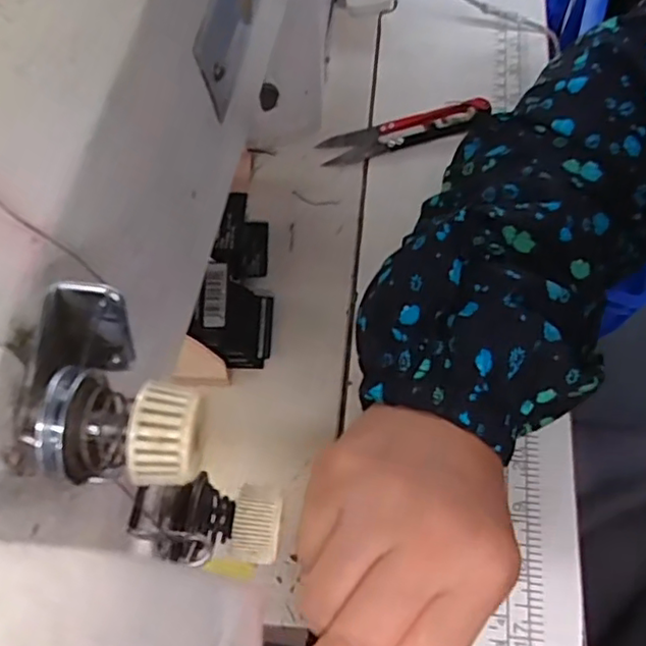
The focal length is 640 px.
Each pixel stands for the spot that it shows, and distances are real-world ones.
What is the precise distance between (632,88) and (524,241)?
0.095 meters

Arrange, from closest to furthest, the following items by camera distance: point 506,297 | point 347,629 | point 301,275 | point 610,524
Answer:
point 347,629 < point 506,297 < point 301,275 < point 610,524

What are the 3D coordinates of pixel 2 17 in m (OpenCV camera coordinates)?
(-0.057, -0.054, 0.112)

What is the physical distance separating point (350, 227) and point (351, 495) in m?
0.181

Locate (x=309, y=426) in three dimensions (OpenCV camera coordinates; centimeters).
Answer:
(-0.7, 5.0, 30.9)

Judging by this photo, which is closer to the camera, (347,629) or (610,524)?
(347,629)

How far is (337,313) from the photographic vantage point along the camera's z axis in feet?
1.108

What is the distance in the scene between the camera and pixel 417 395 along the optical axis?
0.835 ft

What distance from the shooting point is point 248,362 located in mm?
319

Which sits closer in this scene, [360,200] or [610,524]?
[360,200]

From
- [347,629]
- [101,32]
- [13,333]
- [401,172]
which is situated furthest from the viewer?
[401,172]

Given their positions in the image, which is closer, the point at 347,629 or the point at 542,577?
the point at 347,629

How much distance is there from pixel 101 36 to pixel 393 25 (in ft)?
1.147

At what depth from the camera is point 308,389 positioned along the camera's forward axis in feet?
1.042

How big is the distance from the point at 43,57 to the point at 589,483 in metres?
0.430

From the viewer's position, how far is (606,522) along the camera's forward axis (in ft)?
1.389

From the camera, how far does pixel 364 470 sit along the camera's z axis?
21.9cm

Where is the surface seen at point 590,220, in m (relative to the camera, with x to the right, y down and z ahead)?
(0.120, -0.046, 0.287)

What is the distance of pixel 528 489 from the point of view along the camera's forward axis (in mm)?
300

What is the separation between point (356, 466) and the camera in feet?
0.726

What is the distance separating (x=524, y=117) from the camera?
0.314 m

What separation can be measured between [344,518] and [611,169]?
20.3 cm

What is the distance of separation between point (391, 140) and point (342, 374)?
0.150m
